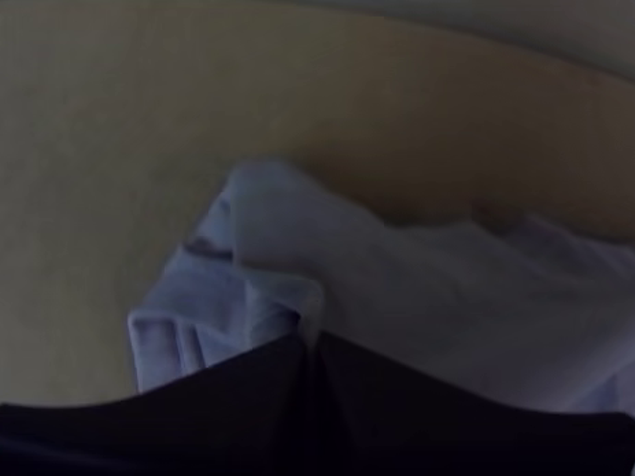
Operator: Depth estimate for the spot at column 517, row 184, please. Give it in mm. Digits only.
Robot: 271
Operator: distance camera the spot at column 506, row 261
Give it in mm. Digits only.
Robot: 218
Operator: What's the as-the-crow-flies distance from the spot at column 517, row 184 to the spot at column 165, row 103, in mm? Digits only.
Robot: 210
